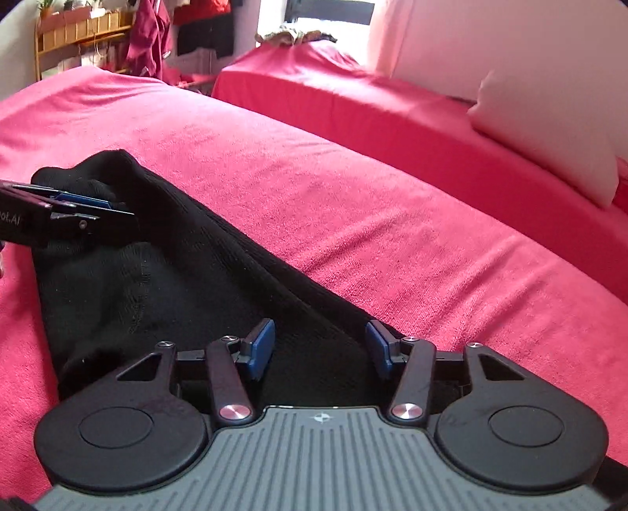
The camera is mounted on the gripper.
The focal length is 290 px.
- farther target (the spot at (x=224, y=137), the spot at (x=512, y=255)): spot at (x=224, y=137)
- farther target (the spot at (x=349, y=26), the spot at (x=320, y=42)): spot at (x=349, y=26)
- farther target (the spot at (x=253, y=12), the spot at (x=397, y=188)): spot at (x=253, y=12)
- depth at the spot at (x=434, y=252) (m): 0.21
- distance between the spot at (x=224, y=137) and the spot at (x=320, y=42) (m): 0.97
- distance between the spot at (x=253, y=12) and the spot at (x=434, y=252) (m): 2.03
